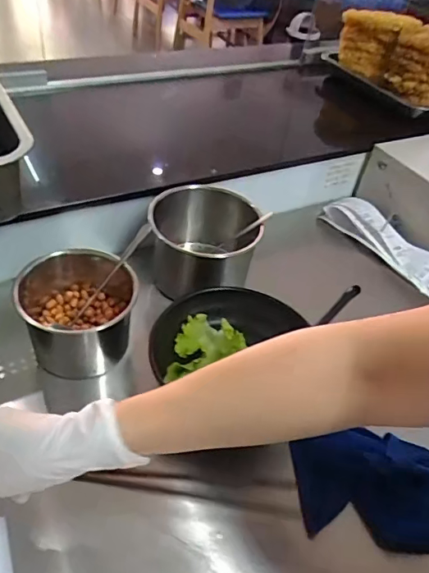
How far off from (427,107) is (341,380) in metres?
0.794

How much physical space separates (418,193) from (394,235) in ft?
0.248

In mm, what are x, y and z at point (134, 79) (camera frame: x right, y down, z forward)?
(-161, -412, 949)

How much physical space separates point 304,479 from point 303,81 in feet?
3.059

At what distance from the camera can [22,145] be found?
0.518 metres

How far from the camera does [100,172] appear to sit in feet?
4.351

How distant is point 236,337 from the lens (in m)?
0.524

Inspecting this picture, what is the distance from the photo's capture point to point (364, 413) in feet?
1.088

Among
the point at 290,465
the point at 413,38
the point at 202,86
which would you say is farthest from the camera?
the point at 202,86

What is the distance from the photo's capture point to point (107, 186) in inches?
54.90

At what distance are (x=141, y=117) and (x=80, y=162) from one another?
0.251m

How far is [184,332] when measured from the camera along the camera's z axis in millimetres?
547

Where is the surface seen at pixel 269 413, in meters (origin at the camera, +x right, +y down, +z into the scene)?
(0.039, 0.091, 0.342)

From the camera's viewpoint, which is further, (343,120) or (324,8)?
(324,8)

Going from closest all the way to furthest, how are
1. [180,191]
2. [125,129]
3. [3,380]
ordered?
[3,380] → [180,191] → [125,129]

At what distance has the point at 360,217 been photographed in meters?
0.810

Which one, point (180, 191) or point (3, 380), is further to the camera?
point (180, 191)

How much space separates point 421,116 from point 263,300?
56.4 centimetres

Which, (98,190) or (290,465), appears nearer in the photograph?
(290,465)

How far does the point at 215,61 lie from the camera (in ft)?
3.496

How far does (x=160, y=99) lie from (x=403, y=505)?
90.4cm

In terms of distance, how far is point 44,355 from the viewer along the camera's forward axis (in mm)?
565

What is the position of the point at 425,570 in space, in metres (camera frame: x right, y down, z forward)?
(0.232, 0.313, 0.526)
